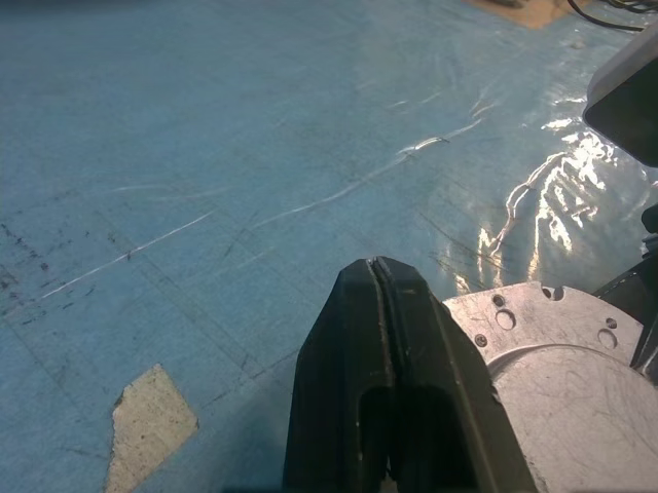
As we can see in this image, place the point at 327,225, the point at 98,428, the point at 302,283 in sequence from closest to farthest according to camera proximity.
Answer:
the point at 98,428
the point at 302,283
the point at 327,225

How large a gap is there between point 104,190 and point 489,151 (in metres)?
0.216

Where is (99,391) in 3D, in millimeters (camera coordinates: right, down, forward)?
(-64, 40, 111)

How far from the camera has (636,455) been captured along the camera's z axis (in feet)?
0.293

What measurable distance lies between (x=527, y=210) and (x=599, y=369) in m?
0.129

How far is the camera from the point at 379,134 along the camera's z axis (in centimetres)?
23.9

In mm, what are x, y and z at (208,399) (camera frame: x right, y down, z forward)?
(-35, 44, 117)

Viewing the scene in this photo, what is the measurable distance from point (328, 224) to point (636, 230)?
0.183m

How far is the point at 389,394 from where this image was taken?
0.060 m

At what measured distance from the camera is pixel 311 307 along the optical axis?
147mm

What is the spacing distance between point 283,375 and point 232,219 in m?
0.071

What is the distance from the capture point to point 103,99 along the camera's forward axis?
207 mm

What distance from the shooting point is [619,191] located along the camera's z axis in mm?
250

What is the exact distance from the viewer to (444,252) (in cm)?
18.1

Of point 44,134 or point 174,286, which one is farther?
point 44,134

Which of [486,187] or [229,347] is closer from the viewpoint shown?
[229,347]

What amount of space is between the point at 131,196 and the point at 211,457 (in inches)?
4.30

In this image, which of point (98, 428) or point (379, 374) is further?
point (98, 428)

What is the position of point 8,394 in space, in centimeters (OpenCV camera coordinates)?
(-8.5, 3.9, 10.6)

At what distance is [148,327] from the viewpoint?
128 mm

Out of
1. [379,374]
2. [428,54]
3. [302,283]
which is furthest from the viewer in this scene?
[428,54]

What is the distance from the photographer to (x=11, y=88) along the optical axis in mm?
198

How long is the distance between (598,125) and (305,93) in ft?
0.537
